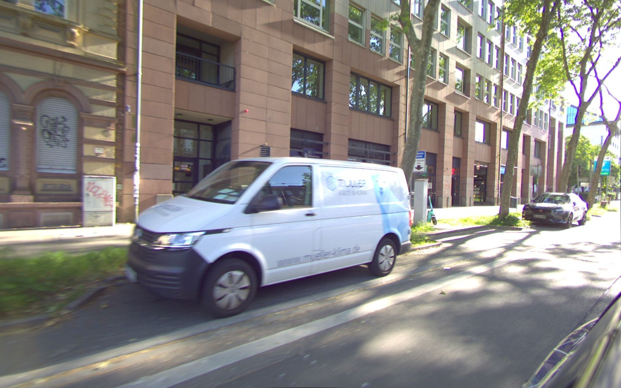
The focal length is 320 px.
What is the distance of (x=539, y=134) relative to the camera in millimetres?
36048

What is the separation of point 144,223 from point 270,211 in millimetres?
1503

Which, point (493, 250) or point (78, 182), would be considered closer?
point (493, 250)

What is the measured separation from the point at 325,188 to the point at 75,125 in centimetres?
887

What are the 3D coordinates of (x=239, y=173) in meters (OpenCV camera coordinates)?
(-0.86, -0.21, 4.12)

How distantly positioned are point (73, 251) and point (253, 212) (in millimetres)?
4532

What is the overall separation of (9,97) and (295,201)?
902 centimetres

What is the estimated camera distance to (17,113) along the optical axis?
8.55 meters

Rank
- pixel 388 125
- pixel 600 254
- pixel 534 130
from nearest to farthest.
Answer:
pixel 600 254, pixel 388 125, pixel 534 130

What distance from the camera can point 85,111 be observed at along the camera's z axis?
9.47 meters

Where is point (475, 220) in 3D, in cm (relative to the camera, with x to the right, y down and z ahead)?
(726, 123, 1375)

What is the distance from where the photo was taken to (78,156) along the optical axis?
9.55 m

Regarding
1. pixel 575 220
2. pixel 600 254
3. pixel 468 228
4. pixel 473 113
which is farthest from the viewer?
pixel 473 113

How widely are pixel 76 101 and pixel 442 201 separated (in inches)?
893

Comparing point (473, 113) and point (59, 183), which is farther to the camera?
point (473, 113)

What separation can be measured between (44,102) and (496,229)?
15552 millimetres

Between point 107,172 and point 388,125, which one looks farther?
point 388,125

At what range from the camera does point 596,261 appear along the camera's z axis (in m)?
7.08

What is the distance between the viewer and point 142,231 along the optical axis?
3771 mm

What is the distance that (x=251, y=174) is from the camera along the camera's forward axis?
4.10 m

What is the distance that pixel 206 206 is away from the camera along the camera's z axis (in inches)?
146

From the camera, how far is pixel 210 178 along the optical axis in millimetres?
4678

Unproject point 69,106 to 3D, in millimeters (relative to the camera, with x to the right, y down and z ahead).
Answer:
(-7009, -2402, 9510)
